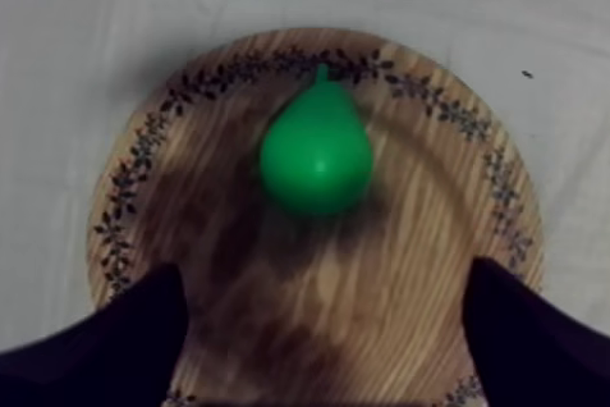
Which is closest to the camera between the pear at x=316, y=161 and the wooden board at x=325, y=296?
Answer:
The pear
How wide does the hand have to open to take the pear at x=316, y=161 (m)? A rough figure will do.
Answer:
0.06 metres
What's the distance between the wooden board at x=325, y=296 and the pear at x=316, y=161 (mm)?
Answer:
104 millimetres
